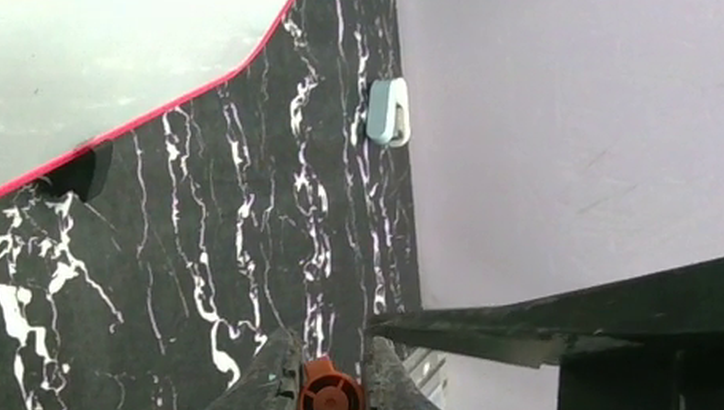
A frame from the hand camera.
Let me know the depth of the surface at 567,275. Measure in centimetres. approximately 75 cm
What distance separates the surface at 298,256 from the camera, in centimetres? approximately 54 cm
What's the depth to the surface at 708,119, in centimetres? approximately 68 cm
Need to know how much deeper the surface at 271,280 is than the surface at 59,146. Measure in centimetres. approximately 21 cm
